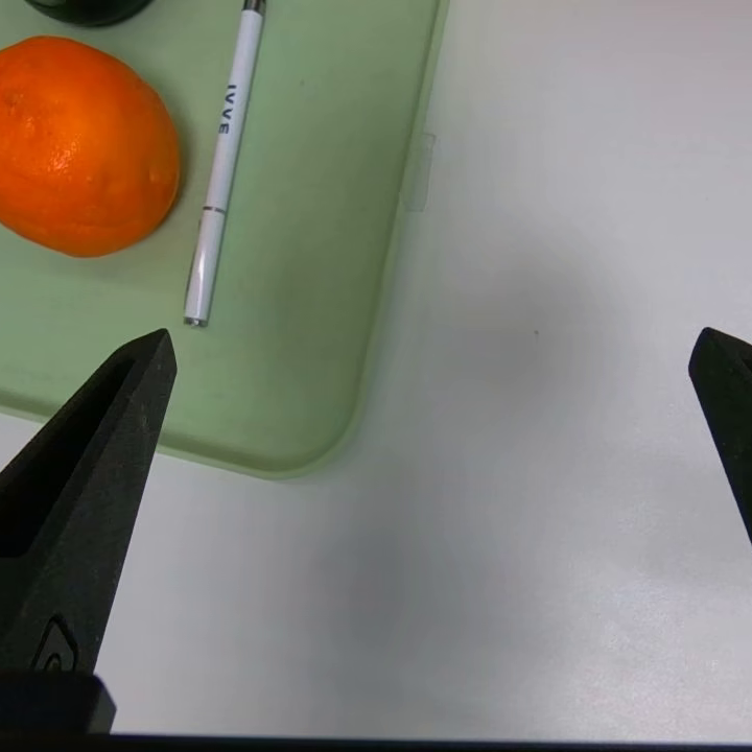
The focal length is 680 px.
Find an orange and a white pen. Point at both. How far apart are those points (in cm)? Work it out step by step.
Orange: at (67, 132), depth ~ 21.6 cm
White pen: at (220, 194), depth ~ 27.0 cm
Gap across the image ~ 3.8 cm
Depth gap = 27.0 - 21.6 = 5.4 cm
Distance = sqrt(gap across the image**2 + depth gap**2) = sqrt(3.8**2 + 5.4**2) = 6.6 cm
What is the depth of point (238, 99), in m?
0.270
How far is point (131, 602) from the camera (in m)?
0.277
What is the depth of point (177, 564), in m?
0.273
